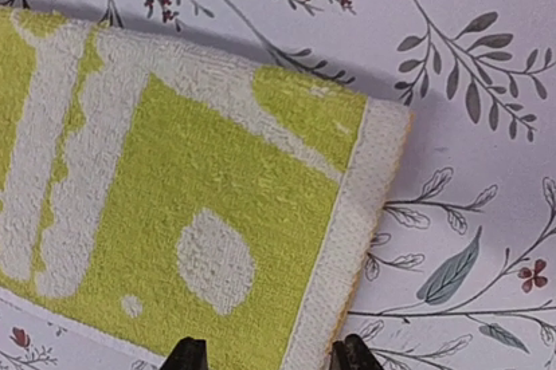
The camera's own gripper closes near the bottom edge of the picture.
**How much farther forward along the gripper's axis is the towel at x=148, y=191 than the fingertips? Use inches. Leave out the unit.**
2.9

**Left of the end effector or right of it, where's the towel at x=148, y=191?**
left

